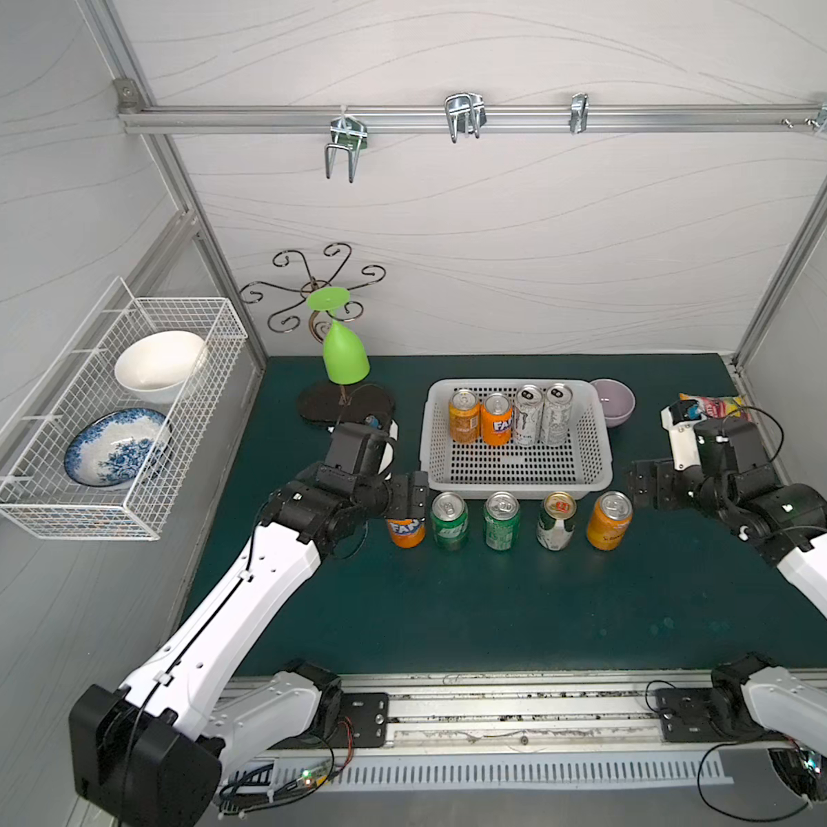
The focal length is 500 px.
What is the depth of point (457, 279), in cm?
112.2
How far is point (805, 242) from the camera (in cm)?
101.1
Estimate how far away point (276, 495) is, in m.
0.55
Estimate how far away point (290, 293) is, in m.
0.91
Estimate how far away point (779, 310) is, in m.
1.14
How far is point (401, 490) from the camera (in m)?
0.70
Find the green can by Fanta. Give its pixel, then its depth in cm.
(502, 508), 86.3 cm
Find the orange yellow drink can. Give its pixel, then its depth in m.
(611, 513), 0.865 m
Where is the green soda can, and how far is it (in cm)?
(449, 509), 85.7 cm
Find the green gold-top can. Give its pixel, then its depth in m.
(555, 529), 0.863 m
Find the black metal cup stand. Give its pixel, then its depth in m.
(367, 404), 1.133 m
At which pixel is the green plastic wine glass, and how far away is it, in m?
(346, 358), 0.938 m
